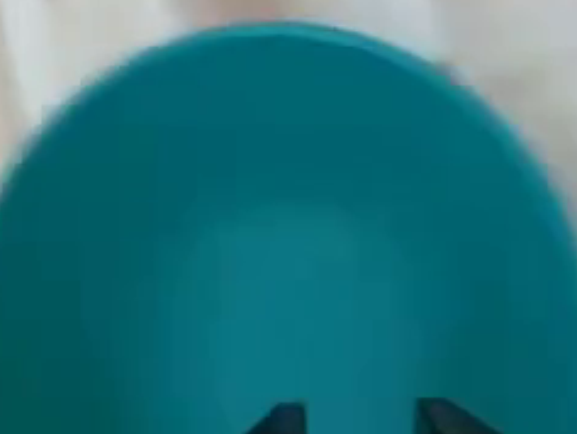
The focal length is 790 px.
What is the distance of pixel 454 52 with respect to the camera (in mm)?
256

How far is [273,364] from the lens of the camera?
0.784ft

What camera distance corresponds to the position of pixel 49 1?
307 mm

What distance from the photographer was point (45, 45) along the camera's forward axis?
1.002ft

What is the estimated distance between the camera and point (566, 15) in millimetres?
247
